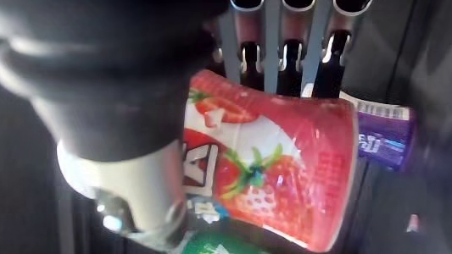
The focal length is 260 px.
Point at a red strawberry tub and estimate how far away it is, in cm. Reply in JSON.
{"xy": [270, 159], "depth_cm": 8.6}
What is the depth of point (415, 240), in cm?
13.0
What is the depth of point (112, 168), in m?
0.061
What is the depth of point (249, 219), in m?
0.089
